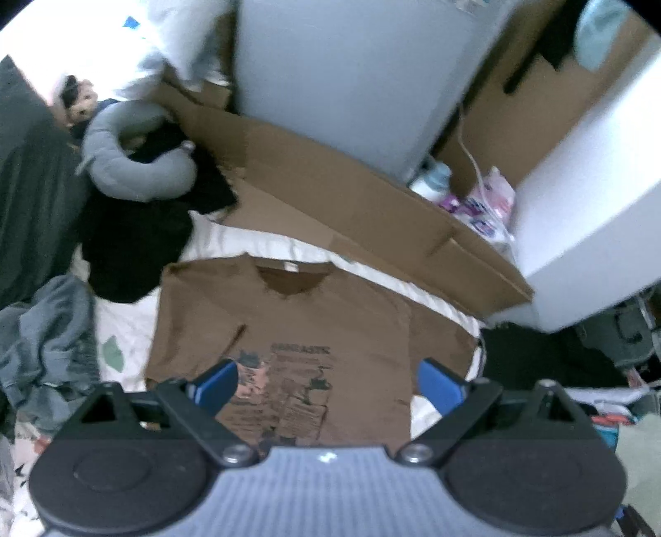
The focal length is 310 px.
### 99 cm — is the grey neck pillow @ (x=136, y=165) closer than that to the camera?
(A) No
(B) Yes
(B)

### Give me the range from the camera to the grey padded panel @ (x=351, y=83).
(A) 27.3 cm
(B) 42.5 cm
(B)

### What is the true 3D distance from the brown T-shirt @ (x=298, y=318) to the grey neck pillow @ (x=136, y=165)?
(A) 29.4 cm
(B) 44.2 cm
(B)

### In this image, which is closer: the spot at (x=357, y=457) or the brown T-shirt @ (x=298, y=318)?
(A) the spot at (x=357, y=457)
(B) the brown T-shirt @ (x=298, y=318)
(A)

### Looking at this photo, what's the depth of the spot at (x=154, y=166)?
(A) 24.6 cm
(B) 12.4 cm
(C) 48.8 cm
(C)

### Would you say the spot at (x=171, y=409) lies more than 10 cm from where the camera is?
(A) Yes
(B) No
(B)

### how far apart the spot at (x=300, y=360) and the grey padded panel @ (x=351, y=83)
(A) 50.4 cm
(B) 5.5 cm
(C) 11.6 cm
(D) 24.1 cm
(A)

